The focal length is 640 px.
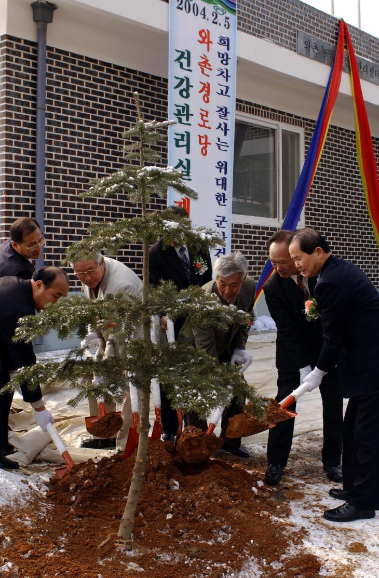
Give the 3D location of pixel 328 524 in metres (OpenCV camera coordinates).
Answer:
(0.71, 1.20, 3.27)

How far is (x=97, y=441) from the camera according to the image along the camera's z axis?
14.6 feet

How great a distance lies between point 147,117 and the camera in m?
8.25

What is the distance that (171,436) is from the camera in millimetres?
4557

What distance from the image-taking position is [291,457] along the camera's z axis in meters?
4.35

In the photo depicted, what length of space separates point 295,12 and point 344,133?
2568mm

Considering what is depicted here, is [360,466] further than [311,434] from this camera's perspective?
No

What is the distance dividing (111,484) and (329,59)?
879cm

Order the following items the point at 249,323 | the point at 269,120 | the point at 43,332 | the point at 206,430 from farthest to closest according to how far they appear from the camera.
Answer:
the point at 269,120
the point at 206,430
the point at 249,323
the point at 43,332

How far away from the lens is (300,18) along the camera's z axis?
993 centimetres

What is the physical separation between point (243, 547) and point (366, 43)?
412 inches

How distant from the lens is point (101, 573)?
2644 millimetres

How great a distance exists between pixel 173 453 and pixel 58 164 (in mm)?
4396

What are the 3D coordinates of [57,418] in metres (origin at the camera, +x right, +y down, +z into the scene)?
(-1.06, 1.04, 5.19)

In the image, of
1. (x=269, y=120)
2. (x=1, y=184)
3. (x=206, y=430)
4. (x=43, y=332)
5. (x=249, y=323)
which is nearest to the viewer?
(x=43, y=332)

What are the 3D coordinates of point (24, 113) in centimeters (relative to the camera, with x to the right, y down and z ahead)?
(-177, -187, 687)

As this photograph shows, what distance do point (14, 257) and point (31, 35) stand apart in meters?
3.68

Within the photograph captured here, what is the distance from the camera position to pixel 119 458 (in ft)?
12.0

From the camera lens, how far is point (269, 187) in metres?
10.3

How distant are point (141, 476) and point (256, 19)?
7.83 meters

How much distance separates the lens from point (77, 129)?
7372 mm

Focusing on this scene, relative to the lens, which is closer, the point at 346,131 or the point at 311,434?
the point at 311,434

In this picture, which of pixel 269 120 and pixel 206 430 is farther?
pixel 269 120
